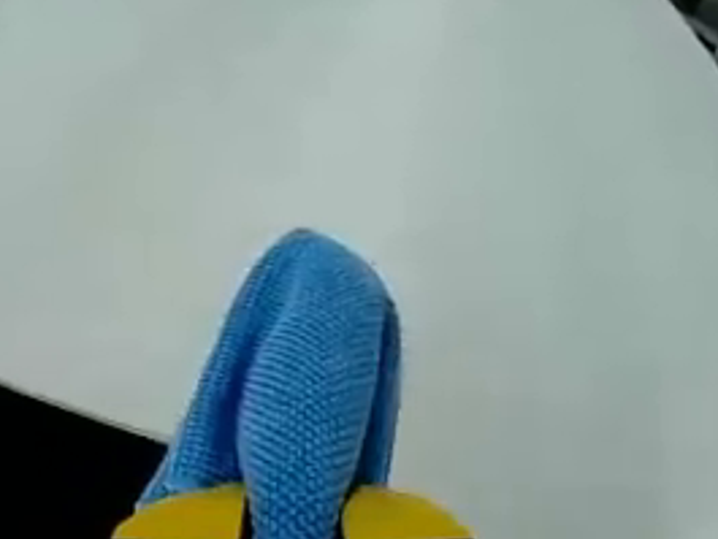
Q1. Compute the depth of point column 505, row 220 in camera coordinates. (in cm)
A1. Around 20.9 cm

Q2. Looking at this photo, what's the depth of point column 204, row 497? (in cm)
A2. Around 9.4 cm

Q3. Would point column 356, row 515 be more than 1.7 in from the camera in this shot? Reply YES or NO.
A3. YES

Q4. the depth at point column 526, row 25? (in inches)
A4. Around 13.1 in

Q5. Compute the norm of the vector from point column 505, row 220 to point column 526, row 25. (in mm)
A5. Around 193 mm

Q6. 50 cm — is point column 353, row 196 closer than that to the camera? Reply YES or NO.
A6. YES

